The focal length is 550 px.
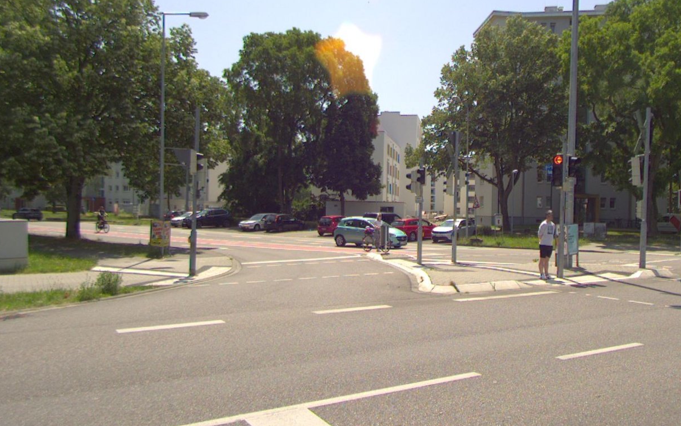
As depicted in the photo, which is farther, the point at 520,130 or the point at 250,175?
the point at 250,175

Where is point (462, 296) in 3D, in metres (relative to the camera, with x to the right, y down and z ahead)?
(2.31, 1.50, 10.26)

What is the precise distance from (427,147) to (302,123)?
20810mm

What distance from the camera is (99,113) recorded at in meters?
21.8

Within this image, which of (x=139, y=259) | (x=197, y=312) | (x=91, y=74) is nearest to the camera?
(x=197, y=312)

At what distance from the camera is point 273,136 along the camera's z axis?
62602 mm

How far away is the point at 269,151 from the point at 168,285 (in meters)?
52.4

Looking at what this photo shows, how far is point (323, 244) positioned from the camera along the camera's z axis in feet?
86.0

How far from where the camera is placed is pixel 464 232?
34576 millimetres

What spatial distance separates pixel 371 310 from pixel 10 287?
22.9 ft

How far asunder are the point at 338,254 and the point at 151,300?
11.4 meters

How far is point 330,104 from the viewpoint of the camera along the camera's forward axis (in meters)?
61.8

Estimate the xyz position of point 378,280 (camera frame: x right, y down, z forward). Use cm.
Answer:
(88, 149, 1264)

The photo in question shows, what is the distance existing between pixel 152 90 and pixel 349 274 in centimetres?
1506

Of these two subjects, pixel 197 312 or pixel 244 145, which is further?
pixel 244 145

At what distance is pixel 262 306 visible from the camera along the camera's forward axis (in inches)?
356

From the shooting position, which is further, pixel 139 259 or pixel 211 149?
pixel 211 149

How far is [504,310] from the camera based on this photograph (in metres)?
8.76

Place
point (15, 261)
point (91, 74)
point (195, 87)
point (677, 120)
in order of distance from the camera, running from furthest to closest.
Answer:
point (677, 120) → point (195, 87) → point (91, 74) → point (15, 261)

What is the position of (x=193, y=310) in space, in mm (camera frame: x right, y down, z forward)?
(-2279, 1459, 8753)

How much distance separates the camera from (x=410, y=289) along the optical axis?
11.2 meters

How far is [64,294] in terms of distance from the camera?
10210 mm

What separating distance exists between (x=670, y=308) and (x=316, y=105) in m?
54.0
